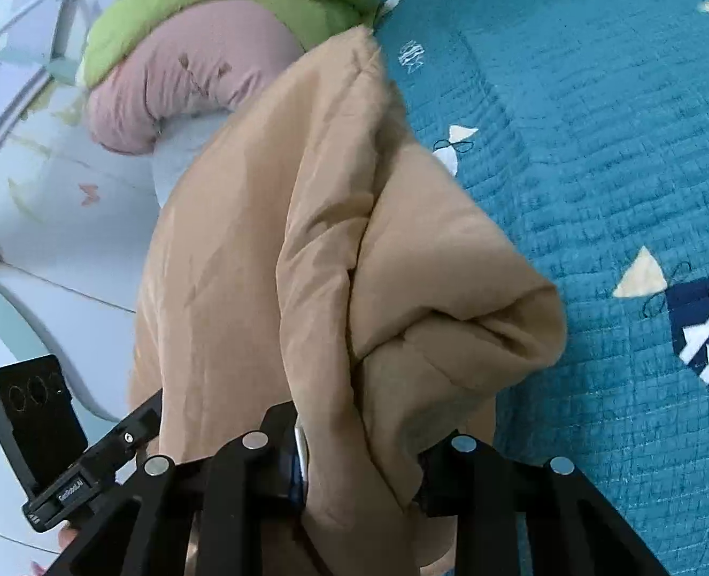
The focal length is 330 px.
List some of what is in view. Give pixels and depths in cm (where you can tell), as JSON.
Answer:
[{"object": "teal bedspread", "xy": [623, 163]}, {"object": "tan coat", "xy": [311, 271], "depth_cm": 8.7}, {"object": "pink jacket", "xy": [184, 89], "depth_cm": 43.2}]

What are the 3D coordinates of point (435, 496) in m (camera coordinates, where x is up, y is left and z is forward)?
(-0.051, -0.020, 0.067)

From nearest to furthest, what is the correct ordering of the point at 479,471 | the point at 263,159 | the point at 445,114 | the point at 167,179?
the point at 479,471 < the point at 263,159 < the point at 445,114 < the point at 167,179

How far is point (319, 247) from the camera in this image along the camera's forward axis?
0.09 meters

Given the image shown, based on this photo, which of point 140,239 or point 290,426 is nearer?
point 290,426

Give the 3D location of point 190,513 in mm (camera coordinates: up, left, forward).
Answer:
(-58, 43, 63)

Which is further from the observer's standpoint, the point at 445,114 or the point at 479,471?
the point at 445,114

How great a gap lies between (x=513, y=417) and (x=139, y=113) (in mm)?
745

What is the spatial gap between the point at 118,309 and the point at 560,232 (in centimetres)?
106.6

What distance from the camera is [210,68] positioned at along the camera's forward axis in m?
0.39

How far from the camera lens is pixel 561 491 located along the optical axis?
0.184 ft

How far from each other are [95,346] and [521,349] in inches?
41.36

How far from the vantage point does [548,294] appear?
0.07m

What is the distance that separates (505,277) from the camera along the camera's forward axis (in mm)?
69

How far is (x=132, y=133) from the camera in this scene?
1.813 feet

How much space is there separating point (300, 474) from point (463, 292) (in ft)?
0.20

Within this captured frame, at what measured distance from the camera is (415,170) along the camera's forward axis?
0.303 feet

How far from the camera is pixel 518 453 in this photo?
0.17 meters
